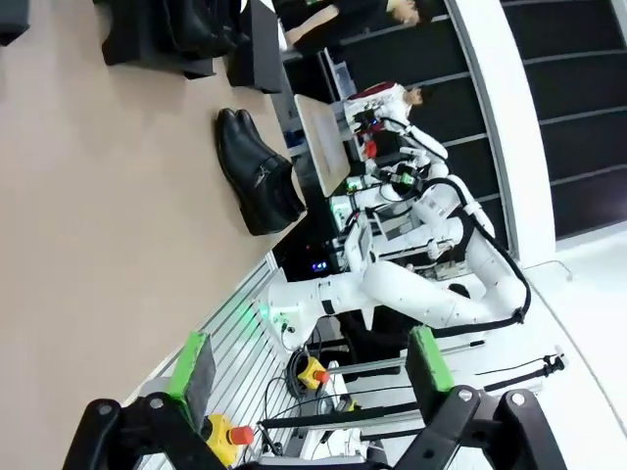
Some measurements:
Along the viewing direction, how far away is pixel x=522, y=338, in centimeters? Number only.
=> 282.3
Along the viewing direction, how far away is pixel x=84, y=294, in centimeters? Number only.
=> 31.3
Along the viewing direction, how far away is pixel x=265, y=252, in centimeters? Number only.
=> 76.5
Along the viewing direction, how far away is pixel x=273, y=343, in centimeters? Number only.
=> 97.0
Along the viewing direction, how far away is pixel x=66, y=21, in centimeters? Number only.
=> 31.5
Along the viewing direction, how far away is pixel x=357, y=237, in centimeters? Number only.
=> 233.5
